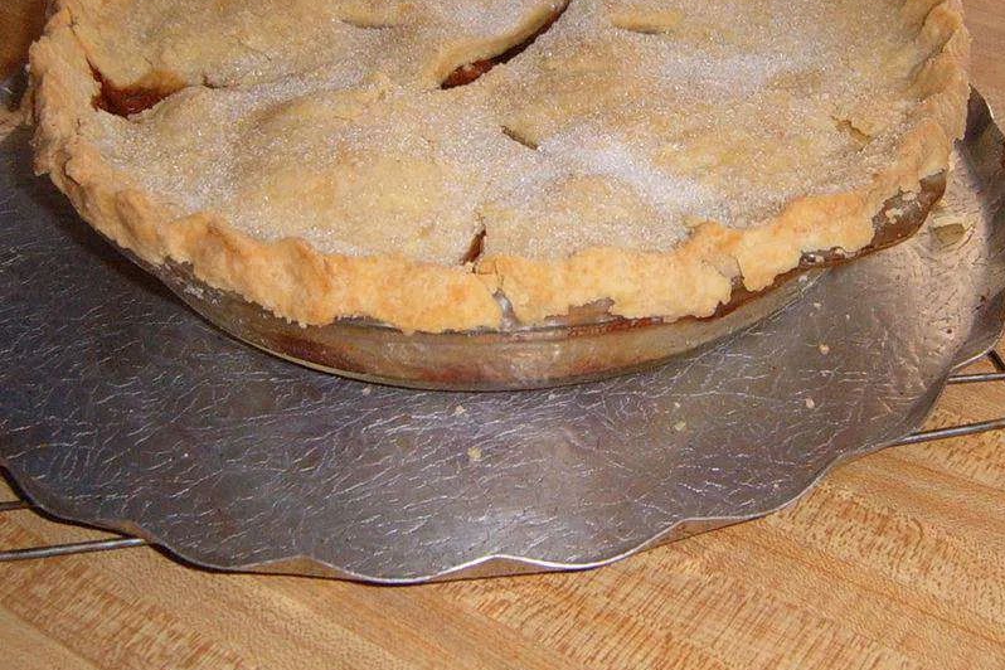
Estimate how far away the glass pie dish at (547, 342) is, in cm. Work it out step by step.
Edges: (166, 287), (943, 197)
Physical size ≈ 18.4 cm
Apparent size = sqrt((943 - 166)^2 + (287 - 197)^2) = 782 px
Focal length ≈ 1650 px
Distance = focal length * physical size / apparent size = 1650 * 18.4 / 782 = 38.8 cm
